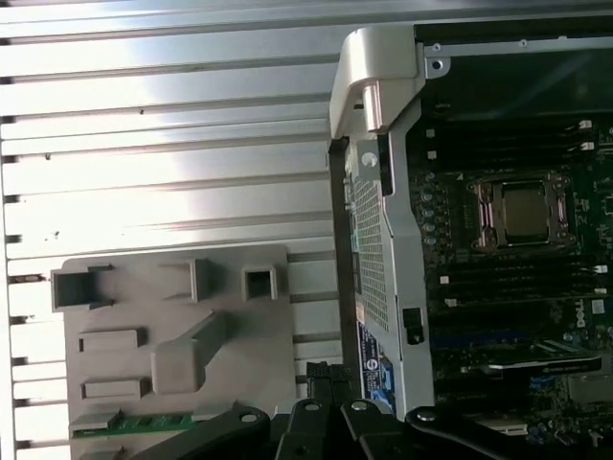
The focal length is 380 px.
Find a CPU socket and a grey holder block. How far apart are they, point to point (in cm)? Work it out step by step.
CPU socket: pixel (522, 210), depth ≈ 35.6 cm
Grey holder block: pixel (179, 359), depth ≈ 22.6 cm
Difference in the image plane ≈ 29.8 cm
Depth difference = 35.6 − 22.6 = 13.0 cm
Distance = √(difference in the image plane² + depth difference²) = √(29.8² + 13.0²) = 32.5 cm
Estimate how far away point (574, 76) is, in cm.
27.7
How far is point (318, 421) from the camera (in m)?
0.101
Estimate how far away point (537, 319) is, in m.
0.359
